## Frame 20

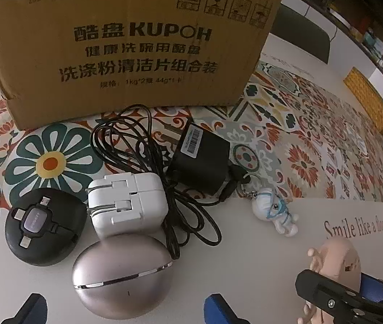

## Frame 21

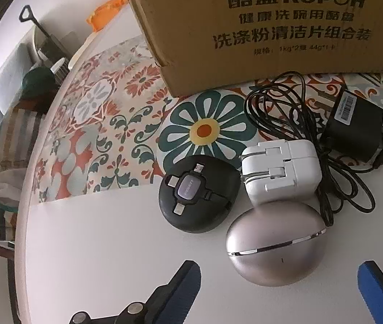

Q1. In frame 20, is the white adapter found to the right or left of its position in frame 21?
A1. left

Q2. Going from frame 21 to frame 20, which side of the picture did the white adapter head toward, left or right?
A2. left

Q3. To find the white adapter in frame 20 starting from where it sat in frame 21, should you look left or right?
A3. left

